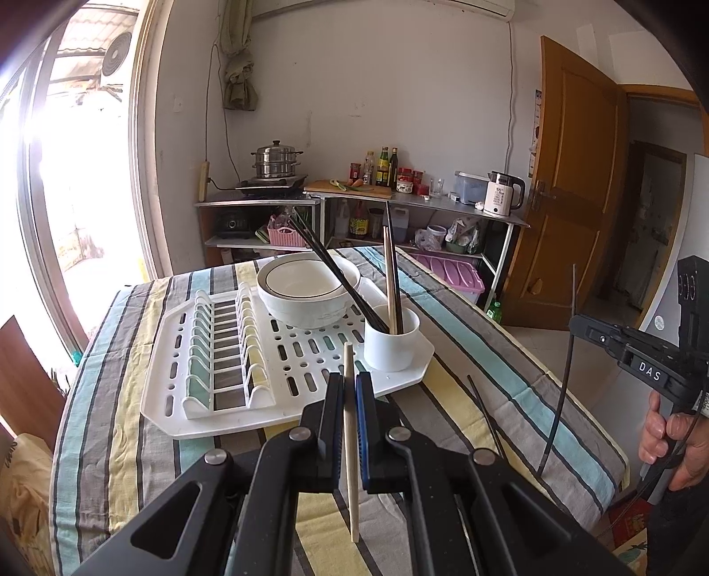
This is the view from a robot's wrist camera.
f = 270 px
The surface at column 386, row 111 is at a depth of 1.34 meters.
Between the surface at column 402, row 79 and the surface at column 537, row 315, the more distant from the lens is the surface at column 537, row 315.
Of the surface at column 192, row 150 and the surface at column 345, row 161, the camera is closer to the surface at column 192, row 150.
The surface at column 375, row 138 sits 1.44 meters from the camera.
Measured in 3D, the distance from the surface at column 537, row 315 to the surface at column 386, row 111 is 1.68 meters.
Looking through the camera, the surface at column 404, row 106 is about 1.30 meters away.
